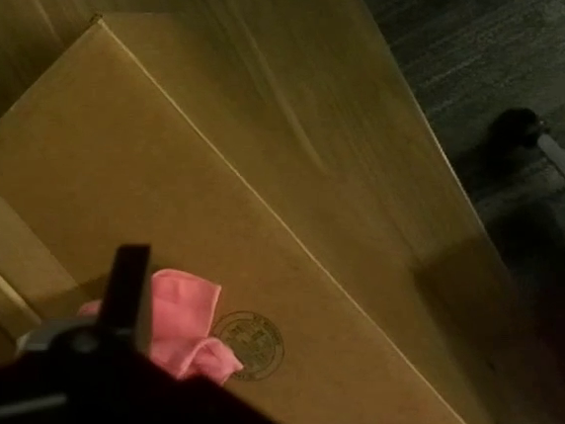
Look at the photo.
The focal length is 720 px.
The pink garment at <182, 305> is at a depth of 48cm.
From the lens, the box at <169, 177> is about 47cm away.
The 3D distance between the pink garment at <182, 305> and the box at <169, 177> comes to 9cm.
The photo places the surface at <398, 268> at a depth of 71cm.
